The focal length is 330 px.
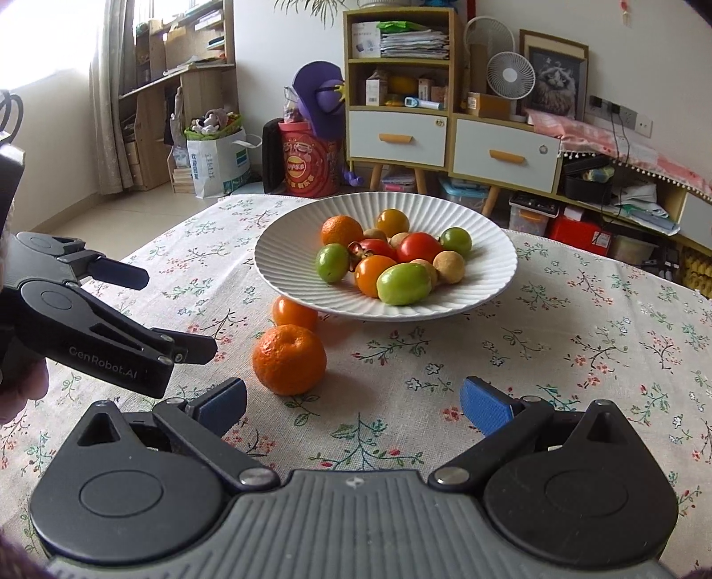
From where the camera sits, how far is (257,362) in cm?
17.8

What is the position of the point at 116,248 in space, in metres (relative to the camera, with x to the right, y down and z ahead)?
(-1.028, -0.235, 1.162)

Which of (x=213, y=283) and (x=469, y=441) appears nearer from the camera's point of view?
(x=469, y=441)

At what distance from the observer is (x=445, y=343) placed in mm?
219

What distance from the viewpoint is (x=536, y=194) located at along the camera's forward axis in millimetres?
1020

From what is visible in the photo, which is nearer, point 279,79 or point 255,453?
point 255,453

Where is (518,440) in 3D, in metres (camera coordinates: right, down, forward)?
(0.039, 0.032, 0.066)

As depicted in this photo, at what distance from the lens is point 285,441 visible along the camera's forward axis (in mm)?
166

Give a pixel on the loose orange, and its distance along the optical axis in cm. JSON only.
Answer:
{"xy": [288, 360], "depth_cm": 17.3}

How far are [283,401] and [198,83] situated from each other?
1791 millimetres

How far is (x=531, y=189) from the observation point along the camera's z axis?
0.962 m

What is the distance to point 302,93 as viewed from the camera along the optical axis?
108.8 cm

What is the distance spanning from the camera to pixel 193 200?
1508mm

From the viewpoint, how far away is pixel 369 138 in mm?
1097

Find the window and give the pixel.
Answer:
(66, 40)

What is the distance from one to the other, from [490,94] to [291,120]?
821 mm

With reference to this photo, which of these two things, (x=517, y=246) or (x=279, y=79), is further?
(x=279, y=79)

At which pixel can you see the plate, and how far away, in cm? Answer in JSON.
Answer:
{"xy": [285, 249], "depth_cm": 27.2}

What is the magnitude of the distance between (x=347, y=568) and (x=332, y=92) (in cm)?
135.0

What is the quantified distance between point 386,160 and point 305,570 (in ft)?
4.034
